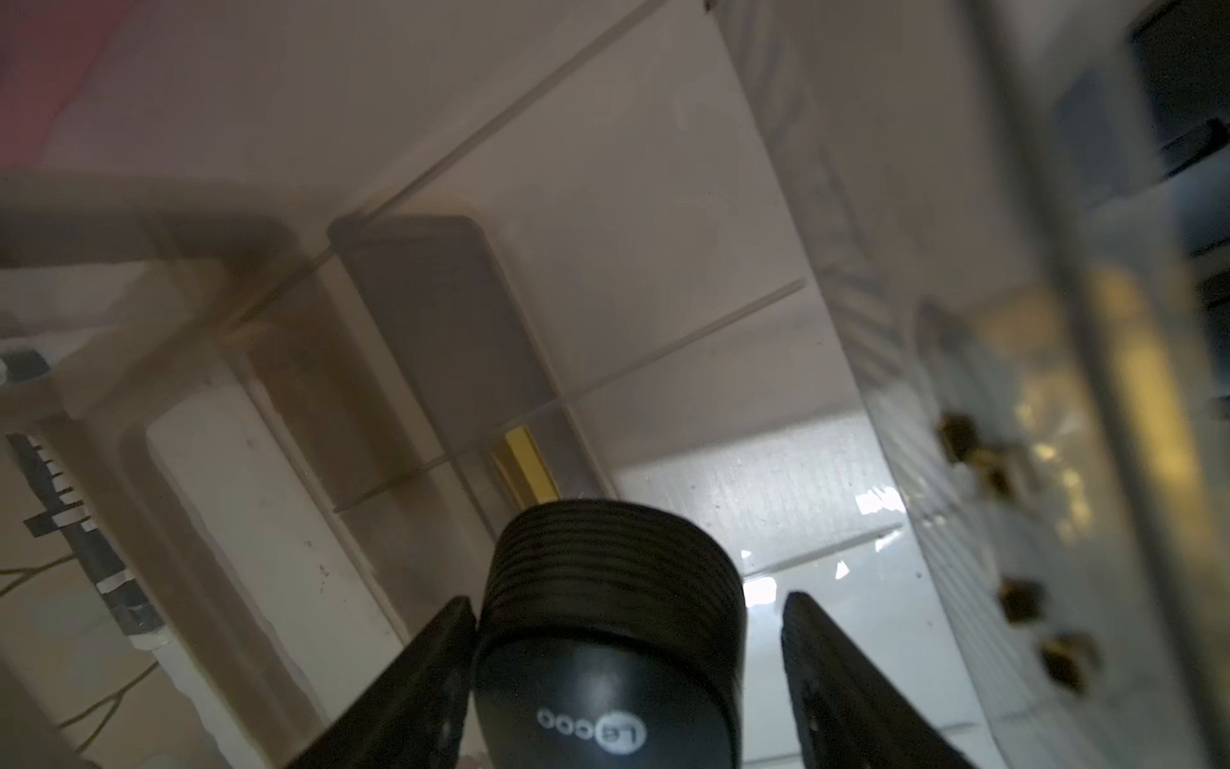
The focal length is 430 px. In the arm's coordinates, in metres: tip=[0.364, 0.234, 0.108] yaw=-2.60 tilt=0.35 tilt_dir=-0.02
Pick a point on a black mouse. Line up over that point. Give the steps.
Black mouse: pixel (613, 639)
Where the gripper would land: (623, 624)
Error right in the picture ≈ 0.003 m
Error up in the picture ≈ 0.015 m (measured parallel to the ground, though from here the point appears below the landing spot)
Picture right, in the arm's axes = (cos(yaw), sin(yaw)) = (cos(-2.60), sin(-2.60)) = (-0.857, -0.516)
Picture up, in the arm's axes = (-sin(yaw), cos(yaw)) = (0.516, -0.857)
Move = error right * picture right + error up * picture up = 0.003 * (-0.857, -0.516) + 0.015 * (0.516, -0.857) = (0.005, -0.014) m
New position = tip + move = (0.364, 0.234) + (0.005, -0.014) = (0.369, 0.220) m
Length of the move = sqrt(0.005^2 + (-0.014)^2) = 0.015 m
Lined up already (within 0.02 m)? 0.015 < 0.02, so yes
